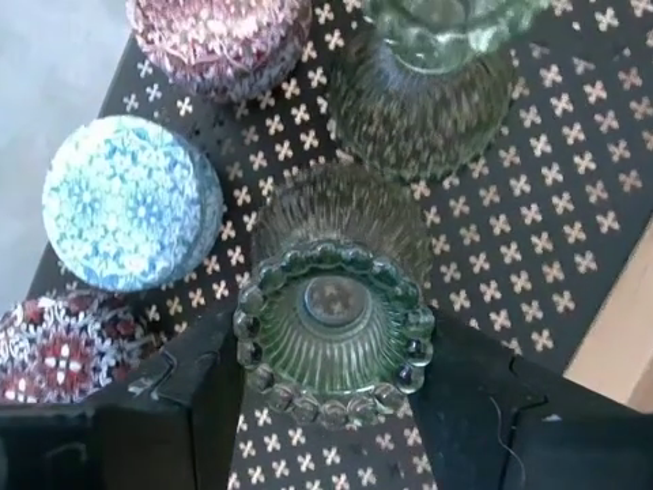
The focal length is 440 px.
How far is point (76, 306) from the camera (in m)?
0.155
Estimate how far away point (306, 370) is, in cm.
8.2
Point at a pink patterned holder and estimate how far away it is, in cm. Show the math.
Pixel: (223, 45)
Edges: (143, 51), (301, 51)
Size in the image = 301 - 143 = 158 px
Real size ≈ 5.1 cm
Depth = focal length * real size / size in the image = 440 * 5.1 / 158 = 14.2 cm
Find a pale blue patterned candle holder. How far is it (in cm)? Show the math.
Pixel: (134, 195)
Edges: (50, 167), (209, 247)
Size in the image = sqrt((209 - 50)^2 + (247 - 167)^2) = 178 px
Real size ≈ 6.1 cm
Depth = focal length * real size / size in the image = 440 * 6.1 / 178 = 15.1 cm
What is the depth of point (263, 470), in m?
0.173
